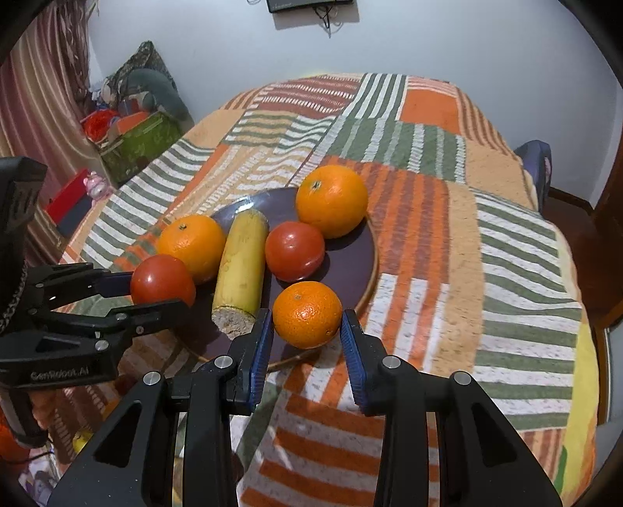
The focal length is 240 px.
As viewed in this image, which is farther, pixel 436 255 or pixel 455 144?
pixel 455 144

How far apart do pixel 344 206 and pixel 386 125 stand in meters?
0.254

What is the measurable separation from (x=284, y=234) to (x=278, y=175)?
146 mm

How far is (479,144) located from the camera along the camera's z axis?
0.938ft

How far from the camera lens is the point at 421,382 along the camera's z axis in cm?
6.2

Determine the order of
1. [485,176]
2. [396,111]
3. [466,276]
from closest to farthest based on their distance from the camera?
[466,276]
[485,176]
[396,111]

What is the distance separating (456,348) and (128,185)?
0.484 metres

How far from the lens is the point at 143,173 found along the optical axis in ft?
1.087

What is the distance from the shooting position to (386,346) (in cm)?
14.9

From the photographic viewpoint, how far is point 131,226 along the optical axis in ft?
0.993

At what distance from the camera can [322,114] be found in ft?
1.285

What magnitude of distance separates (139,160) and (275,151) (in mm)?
990

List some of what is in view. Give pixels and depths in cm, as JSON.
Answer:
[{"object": "small mandarin", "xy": [308, 314], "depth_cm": 10.4}, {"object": "big red tomato", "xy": [162, 281], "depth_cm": 13.7}, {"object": "dark purple plate", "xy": [351, 269], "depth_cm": 17.9}]

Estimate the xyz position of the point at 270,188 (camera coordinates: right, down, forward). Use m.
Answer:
(-0.041, -0.083, 0.278)

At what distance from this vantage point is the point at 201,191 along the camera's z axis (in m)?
0.321

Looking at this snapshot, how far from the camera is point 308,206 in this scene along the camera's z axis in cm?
18.6

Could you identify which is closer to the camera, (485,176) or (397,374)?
(397,374)

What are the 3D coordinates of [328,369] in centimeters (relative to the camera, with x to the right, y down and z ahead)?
(1.5, 7.1, 14.2)
